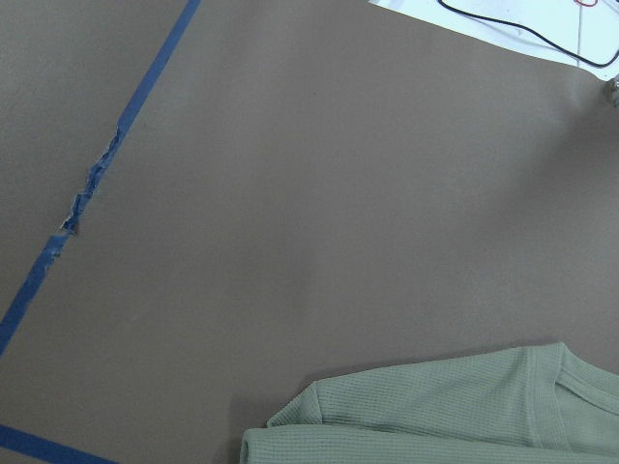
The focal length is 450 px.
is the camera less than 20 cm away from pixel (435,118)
No
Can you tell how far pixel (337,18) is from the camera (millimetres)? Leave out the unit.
388
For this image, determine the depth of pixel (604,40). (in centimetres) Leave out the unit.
58.8
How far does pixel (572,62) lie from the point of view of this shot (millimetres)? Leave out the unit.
562
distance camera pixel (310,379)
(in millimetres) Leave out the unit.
274
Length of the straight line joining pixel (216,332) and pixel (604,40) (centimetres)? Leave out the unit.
62.9
